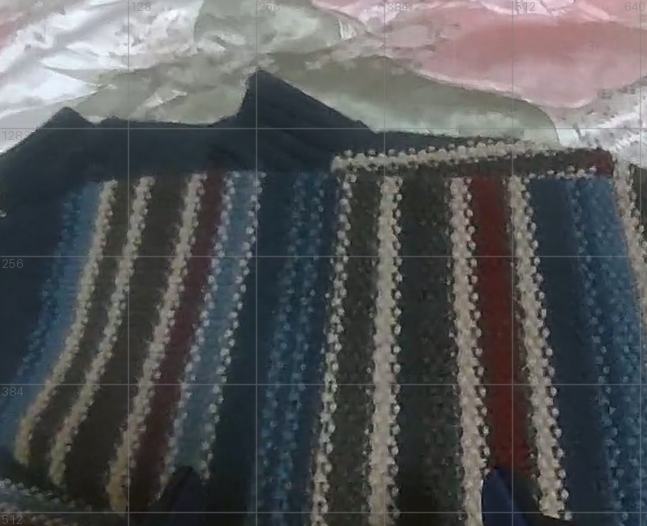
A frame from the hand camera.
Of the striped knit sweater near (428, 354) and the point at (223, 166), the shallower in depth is the striped knit sweater near (428, 354).
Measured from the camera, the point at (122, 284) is twenty centimetres away.
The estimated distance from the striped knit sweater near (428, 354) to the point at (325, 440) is four centimetres.
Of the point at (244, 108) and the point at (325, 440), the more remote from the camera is the point at (244, 108).
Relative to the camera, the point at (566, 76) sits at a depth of twenty-two centimetres.
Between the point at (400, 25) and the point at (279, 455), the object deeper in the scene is the point at (400, 25).
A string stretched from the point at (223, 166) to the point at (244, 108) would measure three centimetres.
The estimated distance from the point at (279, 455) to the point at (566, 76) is twenty-one centimetres.
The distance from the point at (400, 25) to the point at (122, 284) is nineteen centimetres.
